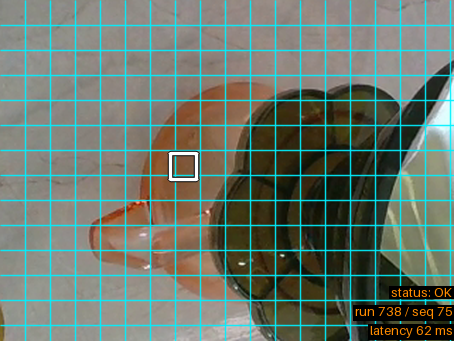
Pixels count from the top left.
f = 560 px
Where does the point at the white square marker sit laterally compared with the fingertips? 3.8 centimetres to the left
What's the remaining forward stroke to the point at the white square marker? about 14.4 centimetres
